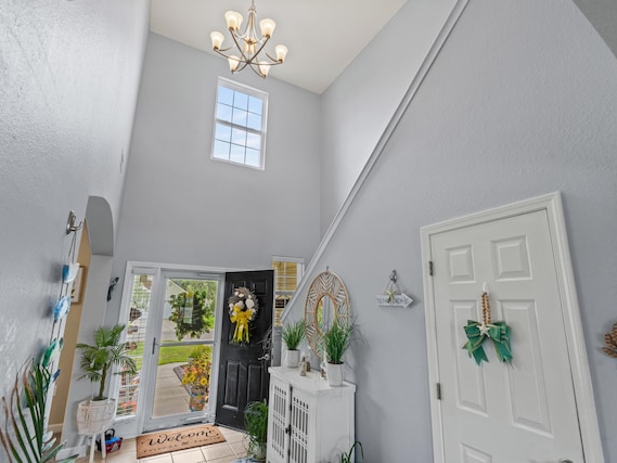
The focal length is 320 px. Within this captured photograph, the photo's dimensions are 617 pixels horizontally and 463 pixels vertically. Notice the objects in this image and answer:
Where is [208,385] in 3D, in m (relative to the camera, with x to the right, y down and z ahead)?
(-1.48, 2.29, 4.88)

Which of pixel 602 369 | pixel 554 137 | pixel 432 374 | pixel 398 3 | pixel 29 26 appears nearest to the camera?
pixel 29 26

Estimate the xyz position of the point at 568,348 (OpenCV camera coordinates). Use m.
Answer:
(1.16, 0.52, 1.41)

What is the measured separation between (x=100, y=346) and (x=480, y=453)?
3.96 m

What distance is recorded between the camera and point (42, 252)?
113cm

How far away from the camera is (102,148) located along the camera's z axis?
2.07 m

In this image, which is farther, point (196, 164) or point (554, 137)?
point (196, 164)

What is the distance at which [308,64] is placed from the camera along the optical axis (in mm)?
6090

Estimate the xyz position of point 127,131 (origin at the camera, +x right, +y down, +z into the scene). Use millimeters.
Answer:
(-2040, -1125, 3735)

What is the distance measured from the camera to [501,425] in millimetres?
1616

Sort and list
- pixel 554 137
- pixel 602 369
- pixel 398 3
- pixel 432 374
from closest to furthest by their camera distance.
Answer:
1. pixel 602 369
2. pixel 554 137
3. pixel 432 374
4. pixel 398 3

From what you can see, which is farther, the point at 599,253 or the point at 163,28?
the point at 163,28

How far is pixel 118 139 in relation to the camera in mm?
2862

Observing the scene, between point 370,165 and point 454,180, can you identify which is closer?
point 454,180

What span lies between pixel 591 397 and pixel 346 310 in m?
1.67

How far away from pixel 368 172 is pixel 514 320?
5.03 ft

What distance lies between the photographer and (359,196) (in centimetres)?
278

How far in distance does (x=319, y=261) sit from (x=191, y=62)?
451cm

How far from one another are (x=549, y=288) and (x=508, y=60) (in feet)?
4.25

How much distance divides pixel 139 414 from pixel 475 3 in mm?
5542

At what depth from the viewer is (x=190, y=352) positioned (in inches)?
191

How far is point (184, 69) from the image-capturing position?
18.2ft

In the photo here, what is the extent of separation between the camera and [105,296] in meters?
4.14
